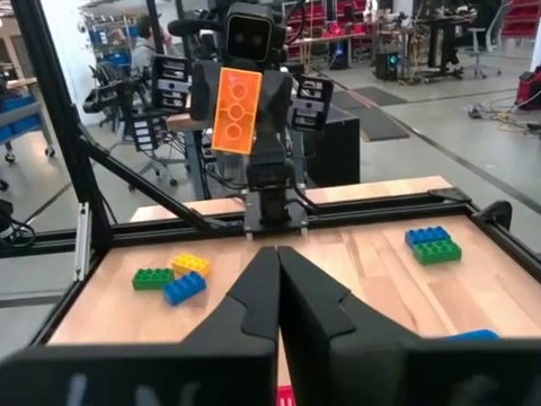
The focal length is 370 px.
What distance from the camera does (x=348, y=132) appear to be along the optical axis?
8.194 feet

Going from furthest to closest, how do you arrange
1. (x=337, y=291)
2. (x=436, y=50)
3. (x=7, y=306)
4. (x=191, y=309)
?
(x=436, y=50) > (x=7, y=306) > (x=191, y=309) > (x=337, y=291)

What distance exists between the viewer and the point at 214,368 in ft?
0.111

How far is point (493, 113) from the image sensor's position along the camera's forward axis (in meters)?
4.044

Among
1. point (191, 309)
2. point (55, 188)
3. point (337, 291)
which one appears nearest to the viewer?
point (337, 291)

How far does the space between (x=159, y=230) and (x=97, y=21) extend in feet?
16.901

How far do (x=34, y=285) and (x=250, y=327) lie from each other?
2413mm

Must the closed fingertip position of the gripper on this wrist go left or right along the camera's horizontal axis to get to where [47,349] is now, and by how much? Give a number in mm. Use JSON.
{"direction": "left", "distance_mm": 24}

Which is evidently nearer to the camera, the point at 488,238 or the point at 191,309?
the point at 191,309

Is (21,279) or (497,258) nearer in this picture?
(497,258)

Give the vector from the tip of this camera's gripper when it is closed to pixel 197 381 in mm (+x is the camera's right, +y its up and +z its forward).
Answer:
(-10, 0, -75)

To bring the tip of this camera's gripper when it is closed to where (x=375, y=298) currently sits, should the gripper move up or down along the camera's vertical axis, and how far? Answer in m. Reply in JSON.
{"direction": "down", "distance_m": 0.119}

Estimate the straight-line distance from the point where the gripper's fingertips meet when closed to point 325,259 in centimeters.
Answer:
53.5

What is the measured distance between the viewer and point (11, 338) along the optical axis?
1.632m

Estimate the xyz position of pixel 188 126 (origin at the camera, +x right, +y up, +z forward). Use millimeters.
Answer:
(-420, 390, 1839)

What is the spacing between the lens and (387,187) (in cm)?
85.1

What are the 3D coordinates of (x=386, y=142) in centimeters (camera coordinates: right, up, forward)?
(111.4, 58.6, 361.1)

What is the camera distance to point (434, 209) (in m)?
0.720

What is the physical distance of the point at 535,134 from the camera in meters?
3.441

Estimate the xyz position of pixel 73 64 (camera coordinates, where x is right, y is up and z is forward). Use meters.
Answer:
(-2.703, 1.898, 4.783)

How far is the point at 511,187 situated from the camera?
8.415ft

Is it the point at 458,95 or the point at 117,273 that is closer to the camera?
the point at 117,273

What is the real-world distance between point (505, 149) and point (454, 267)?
3.146 m

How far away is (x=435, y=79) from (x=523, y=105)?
2.160 metres

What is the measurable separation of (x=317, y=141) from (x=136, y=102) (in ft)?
4.001

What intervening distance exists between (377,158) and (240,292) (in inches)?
131.97

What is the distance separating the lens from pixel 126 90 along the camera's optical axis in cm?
191.8
